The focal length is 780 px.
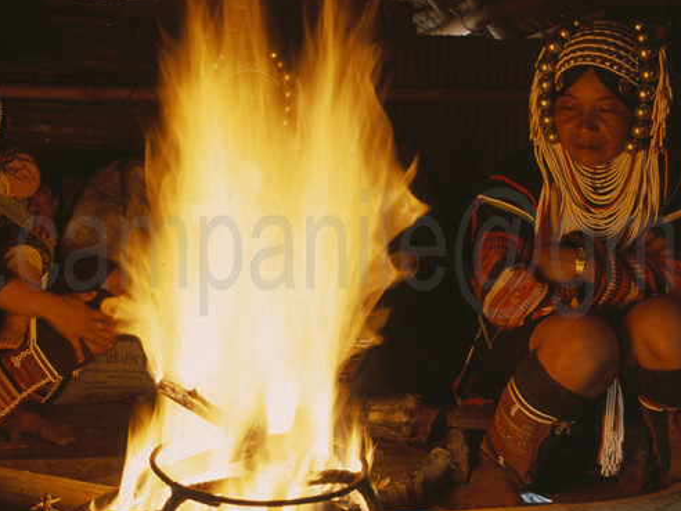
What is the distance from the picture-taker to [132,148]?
5.33 metres

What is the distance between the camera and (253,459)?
2.59 m

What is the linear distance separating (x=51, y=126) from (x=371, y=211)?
7.85 feet

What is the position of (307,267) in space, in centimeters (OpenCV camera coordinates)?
(-16, 6, 374)

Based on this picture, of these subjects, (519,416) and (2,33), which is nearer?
(519,416)

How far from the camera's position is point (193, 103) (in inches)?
158

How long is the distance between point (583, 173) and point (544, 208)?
0.22 meters

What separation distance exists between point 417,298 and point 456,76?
1710 millimetres

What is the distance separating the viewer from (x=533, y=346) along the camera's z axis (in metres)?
3.35

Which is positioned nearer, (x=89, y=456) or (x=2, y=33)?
(x=89, y=456)

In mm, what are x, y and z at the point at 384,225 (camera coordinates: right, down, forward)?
(225, -166, 4332)

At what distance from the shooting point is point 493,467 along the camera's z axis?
134 inches

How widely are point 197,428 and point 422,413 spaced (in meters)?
1.59

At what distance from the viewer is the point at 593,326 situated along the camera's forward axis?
3241 mm

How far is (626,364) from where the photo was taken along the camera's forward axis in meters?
3.40

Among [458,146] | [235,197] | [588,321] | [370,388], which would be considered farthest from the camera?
[458,146]

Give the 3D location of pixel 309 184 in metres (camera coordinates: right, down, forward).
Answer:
(-0.16, -0.34, 3.81)

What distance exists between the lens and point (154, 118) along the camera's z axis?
5266mm

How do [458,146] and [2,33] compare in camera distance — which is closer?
[2,33]

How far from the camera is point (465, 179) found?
5.89 metres

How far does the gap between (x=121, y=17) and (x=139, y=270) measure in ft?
6.68

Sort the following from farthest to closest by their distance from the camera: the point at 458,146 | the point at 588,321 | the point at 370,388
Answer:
the point at 458,146, the point at 370,388, the point at 588,321

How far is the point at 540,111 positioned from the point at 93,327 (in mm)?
2257
